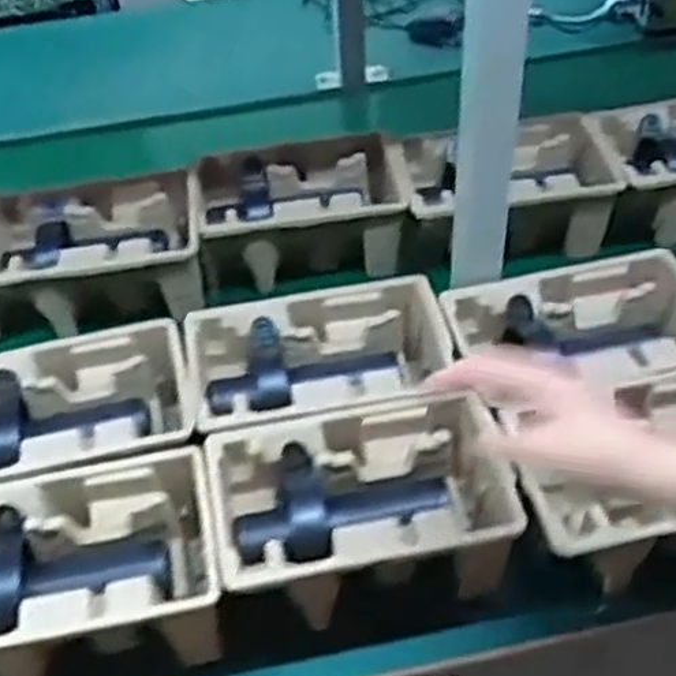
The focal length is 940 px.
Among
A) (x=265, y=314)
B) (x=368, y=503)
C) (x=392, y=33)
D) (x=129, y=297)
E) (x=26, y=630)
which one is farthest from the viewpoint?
(x=392, y=33)

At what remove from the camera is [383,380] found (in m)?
0.799

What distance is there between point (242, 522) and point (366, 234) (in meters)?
0.399

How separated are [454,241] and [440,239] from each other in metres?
0.018

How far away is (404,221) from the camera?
3.327 feet

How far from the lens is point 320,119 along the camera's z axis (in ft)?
4.606

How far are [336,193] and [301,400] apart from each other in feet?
1.082

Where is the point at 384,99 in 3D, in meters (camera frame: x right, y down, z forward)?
(0.069, -0.358, 1.410)

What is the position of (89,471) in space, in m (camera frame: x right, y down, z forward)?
(-0.199, 0.107, 0.746)

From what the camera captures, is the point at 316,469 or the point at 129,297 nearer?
the point at 316,469

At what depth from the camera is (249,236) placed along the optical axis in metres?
1.022

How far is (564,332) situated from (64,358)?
1.508 ft

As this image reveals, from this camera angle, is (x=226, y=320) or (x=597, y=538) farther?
(x=226, y=320)

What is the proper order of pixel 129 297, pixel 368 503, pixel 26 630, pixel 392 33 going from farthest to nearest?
pixel 392 33 → pixel 129 297 → pixel 368 503 → pixel 26 630

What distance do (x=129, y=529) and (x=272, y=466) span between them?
0.124 meters

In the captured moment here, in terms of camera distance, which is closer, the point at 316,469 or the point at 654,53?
the point at 316,469

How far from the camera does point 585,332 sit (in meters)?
0.880

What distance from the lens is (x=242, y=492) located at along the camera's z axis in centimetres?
77.2

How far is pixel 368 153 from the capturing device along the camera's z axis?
1041mm

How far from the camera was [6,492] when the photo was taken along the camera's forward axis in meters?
0.730

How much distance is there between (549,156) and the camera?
1.056 m

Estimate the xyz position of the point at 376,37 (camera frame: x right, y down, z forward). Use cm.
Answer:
(5.7, -45.1, 141.3)

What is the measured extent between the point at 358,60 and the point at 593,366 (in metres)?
0.733
